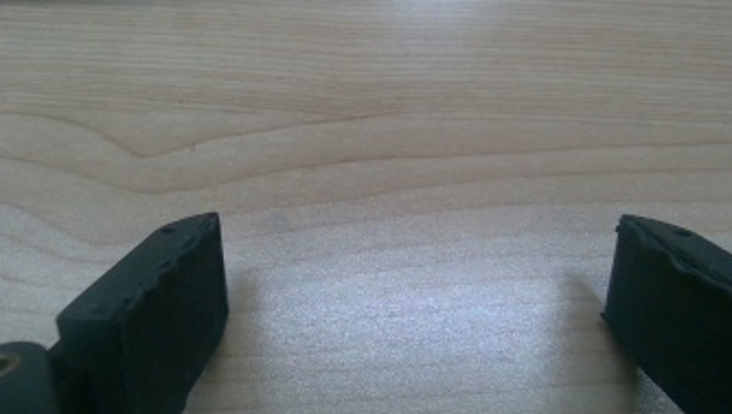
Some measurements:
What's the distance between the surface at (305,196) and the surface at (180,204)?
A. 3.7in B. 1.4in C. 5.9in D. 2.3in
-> B
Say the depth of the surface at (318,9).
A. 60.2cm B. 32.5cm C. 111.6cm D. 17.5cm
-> D
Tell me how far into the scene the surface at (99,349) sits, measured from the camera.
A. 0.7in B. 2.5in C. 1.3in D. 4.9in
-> B
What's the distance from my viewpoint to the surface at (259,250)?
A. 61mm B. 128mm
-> B
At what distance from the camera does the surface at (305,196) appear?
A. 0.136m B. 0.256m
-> A
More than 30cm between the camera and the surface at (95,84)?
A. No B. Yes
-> A
